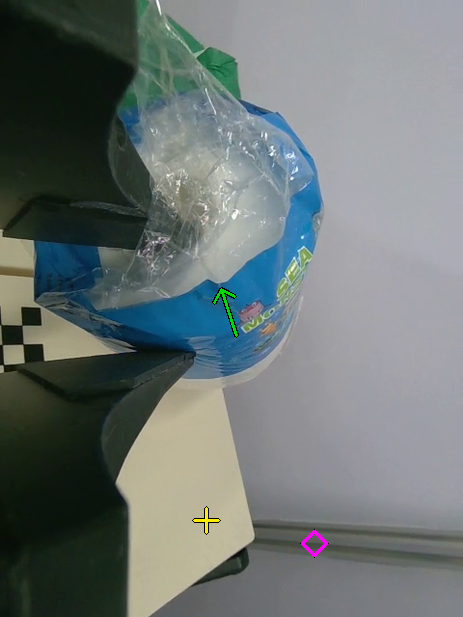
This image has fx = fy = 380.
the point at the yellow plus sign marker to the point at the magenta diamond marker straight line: 32.6 cm
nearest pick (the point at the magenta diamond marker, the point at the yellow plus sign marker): The point at the yellow plus sign marker
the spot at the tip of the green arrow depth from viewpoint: 11.1 cm
